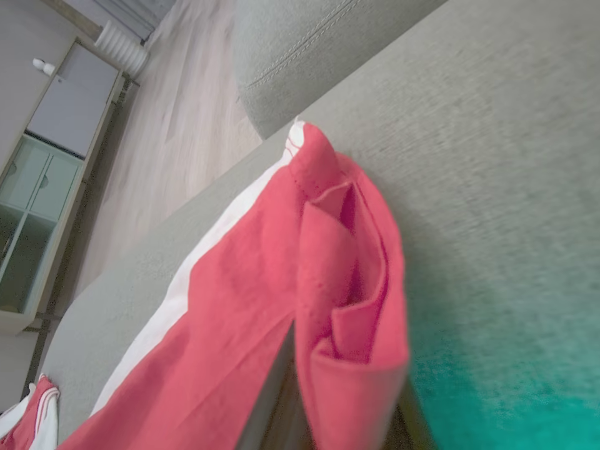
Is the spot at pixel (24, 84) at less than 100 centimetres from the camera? No.
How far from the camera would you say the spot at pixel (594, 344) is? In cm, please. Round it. 6 centimetres.
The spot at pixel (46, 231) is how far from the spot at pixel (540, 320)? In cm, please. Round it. 231 centimetres.
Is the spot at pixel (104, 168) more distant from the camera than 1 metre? Yes.
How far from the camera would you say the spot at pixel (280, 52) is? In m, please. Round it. 0.35 metres.
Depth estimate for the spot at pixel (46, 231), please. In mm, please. 1846 millimetres.
